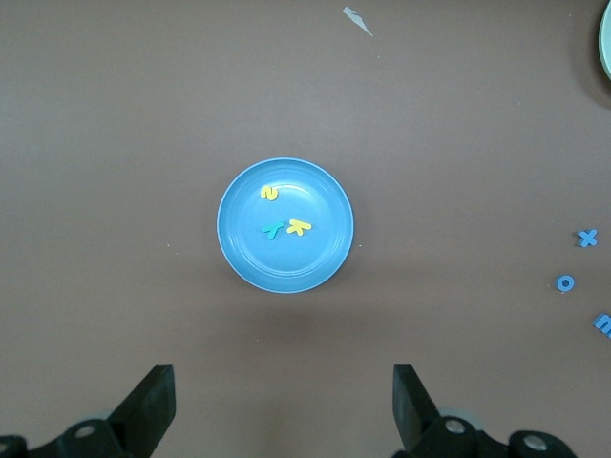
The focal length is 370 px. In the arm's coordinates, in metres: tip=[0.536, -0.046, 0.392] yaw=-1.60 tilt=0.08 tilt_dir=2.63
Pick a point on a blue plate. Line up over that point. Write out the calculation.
Blue plate: at (284, 221)
Where the gripper would land: (311, 233)
Error right in the picture ≈ -0.039 m
Error up in the picture ≈ 0.017 m
Picture right, in the arm's axes = (cos(yaw), sin(yaw)) = (cos(-1.60), sin(-1.60)) = (-0.029, -1.000)
Picture up, in the arm's axes = (-sin(yaw), cos(yaw)) = (1.000, -0.029)
Move = error right × picture right + error up × picture up = -0.039 × (-0.029, -1.000) + 0.017 × (1.000, -0.029) = (0.018, 0.039) m
Goal = tip + move = (0.536, -0.046) + (0.018, 0.039) = (0.554, -0.007) m
Length of the move = √(0.018² + 0.039²) = 0.043 m
Lined up to begin with (within 0.02 m)? 0.043 ≥ 0.02, so no
